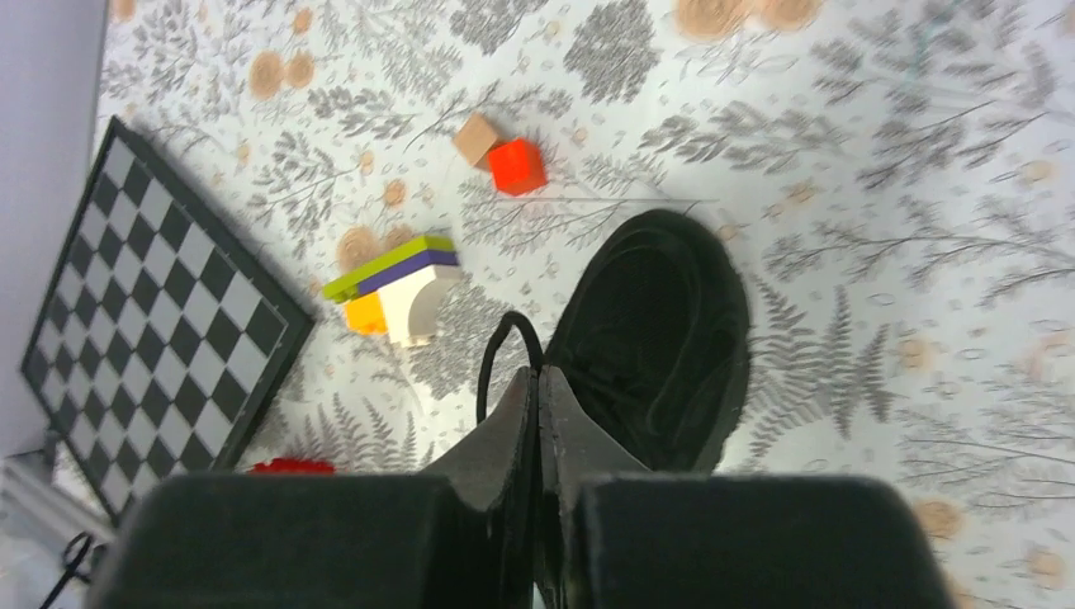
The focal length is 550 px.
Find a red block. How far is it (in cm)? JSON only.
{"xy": [516, 165], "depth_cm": 32.9}
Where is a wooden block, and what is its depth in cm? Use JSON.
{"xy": [476, 140], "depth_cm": 34.1}
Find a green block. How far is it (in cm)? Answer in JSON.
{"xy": [341, 291], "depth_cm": 37.9}
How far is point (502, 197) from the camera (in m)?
0.36
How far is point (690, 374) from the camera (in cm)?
25.4
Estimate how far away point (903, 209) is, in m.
0.27
